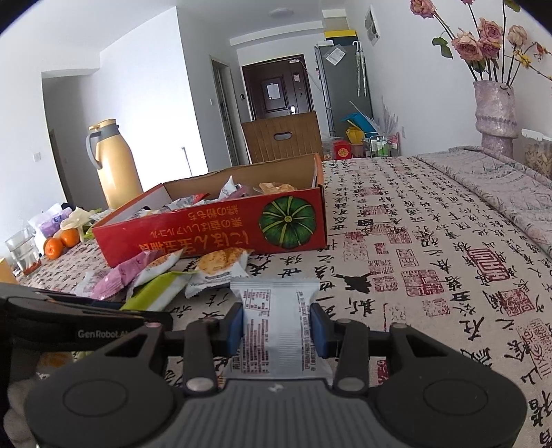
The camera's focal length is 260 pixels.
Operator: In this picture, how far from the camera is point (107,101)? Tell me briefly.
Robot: Looks like 245.1 cm.
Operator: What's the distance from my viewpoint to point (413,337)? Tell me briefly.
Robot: 7.6 cm from the camera.
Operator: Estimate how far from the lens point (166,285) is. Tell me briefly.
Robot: 21.3 cm, roughly.
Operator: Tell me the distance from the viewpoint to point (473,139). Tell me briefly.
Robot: I'd estimate 71.6 cm.
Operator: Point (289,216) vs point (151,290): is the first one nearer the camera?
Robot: nope
